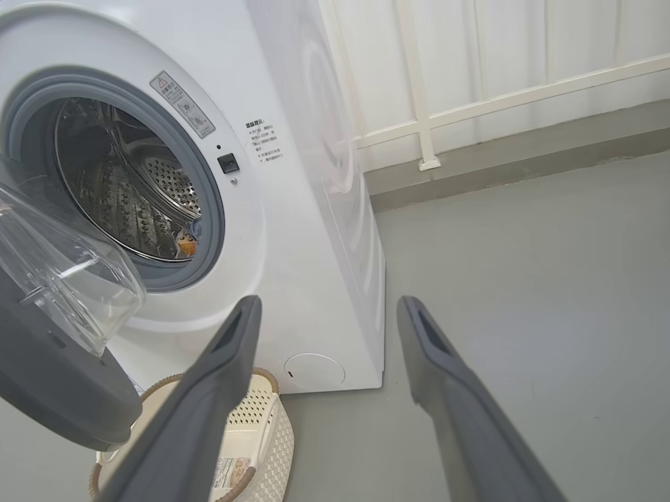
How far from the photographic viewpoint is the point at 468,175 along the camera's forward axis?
3.388ft

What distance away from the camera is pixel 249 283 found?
0.485 metres

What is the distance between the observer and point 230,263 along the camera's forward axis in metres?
0.478

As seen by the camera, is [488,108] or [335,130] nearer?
[335,130]

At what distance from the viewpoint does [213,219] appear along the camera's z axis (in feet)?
1.437

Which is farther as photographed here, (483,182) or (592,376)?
(483,182)

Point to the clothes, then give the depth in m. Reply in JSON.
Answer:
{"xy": [187, 240], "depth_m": 0.593}

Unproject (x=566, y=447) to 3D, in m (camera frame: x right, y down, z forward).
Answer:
(0.295, 0.252, 0.444)

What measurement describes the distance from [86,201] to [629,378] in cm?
91.1

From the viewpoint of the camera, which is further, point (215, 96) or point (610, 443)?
point (610, 443)

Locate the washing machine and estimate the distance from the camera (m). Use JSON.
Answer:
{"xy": [304, 210], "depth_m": 0.398}

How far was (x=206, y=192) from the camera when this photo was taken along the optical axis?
0.417 m

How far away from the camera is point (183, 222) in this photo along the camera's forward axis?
776mm

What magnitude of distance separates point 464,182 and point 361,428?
0.776 m

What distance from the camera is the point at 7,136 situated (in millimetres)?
388

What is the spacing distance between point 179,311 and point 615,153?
1.158 metres

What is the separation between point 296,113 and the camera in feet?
1.244

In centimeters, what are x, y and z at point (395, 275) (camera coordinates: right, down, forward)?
(14.5, 5.9, 84.3)

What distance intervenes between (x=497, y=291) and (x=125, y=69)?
2.312ft

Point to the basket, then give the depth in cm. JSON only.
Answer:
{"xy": [262, 433], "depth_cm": 43.9}
